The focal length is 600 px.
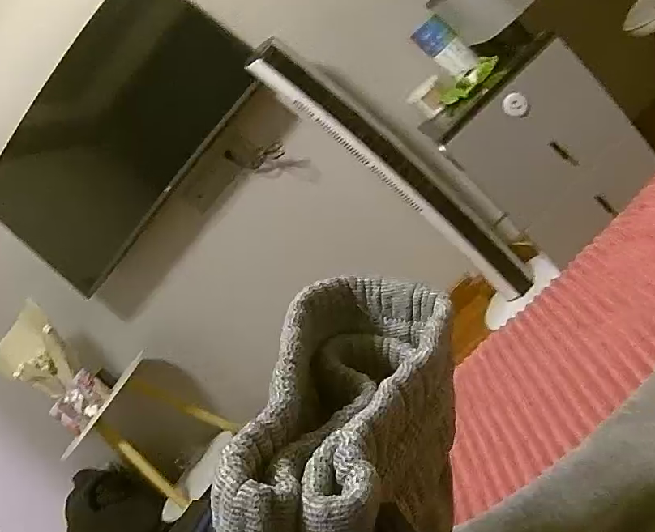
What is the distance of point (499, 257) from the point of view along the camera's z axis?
1.647 metres

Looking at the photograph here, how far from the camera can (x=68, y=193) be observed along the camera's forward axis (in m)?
1.825

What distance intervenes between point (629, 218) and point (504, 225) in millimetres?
1162

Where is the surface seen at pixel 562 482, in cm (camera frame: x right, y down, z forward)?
(14.9, 12.9, 34.1)

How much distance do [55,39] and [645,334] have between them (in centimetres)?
186.6

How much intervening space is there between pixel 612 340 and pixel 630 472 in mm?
162

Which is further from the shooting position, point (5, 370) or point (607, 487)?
point (5, 370)

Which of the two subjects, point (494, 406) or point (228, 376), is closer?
point (494, 406)

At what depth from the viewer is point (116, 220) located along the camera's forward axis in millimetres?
1846

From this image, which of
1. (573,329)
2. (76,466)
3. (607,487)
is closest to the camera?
(607,487)

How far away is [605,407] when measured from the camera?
40.5cm

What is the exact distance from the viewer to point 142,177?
1810 mm

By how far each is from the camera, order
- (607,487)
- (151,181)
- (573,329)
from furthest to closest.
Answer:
(151,181), (573,329), (607,487)

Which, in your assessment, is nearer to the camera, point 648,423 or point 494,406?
point 648,423

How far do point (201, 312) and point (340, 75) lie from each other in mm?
910

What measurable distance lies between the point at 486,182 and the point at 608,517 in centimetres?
116.3

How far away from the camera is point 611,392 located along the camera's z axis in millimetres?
411

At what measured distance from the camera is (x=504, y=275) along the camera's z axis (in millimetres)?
1665

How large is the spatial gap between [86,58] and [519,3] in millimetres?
1248

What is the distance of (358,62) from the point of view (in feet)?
5.603

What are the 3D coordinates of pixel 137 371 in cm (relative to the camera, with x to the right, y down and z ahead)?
(-68.4, 36.7, 209.2)

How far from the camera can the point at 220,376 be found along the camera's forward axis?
6.906 feet

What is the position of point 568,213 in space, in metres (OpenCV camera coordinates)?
(0.587, -0.145, 1.408)
